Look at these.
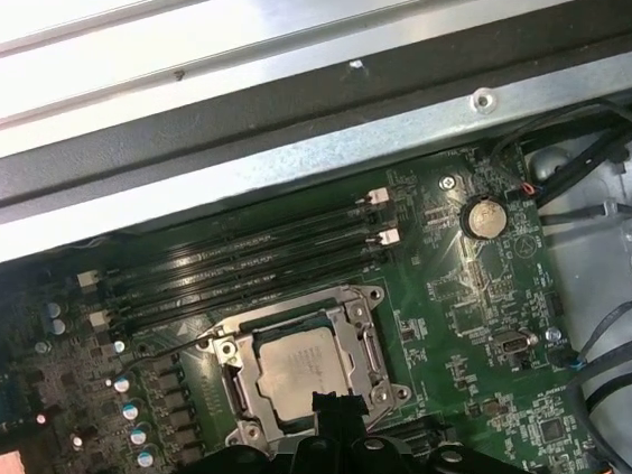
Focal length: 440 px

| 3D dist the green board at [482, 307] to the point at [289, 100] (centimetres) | 19.6 |
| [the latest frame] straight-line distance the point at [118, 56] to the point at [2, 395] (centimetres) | 19.6 |
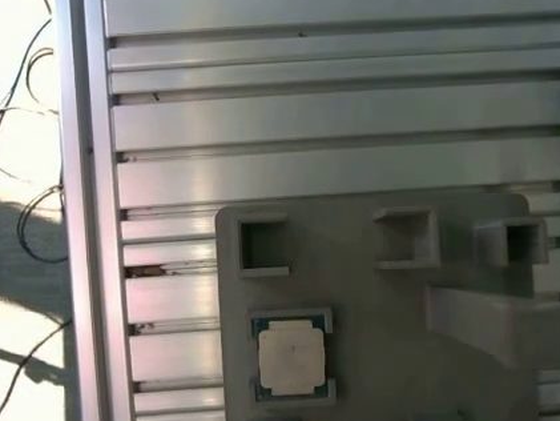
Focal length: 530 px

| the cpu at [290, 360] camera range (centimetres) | 33.7 |
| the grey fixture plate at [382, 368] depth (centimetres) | 35.2 |
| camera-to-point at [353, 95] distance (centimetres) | 37.3 |
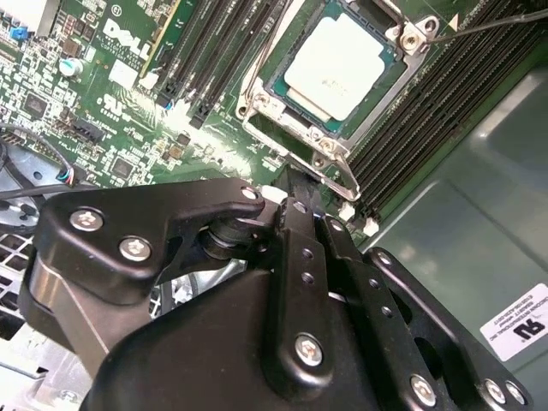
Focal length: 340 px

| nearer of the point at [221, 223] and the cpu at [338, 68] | point at [221, 223] |
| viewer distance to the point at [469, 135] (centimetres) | 20.6 |
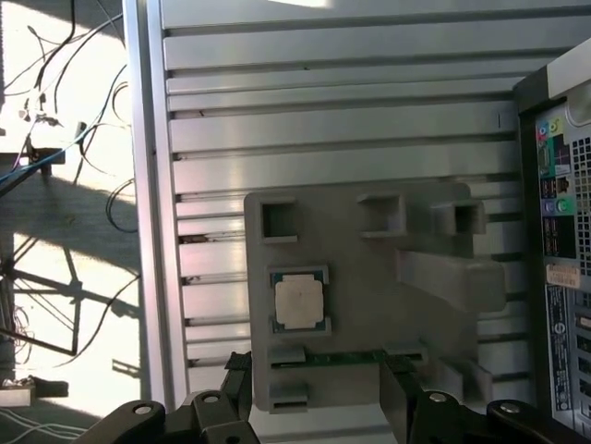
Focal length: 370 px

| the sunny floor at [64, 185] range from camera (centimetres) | 115.5 |
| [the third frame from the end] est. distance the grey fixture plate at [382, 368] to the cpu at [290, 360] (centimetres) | 6.6 |
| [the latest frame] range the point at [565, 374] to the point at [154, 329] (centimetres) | 39.2 |
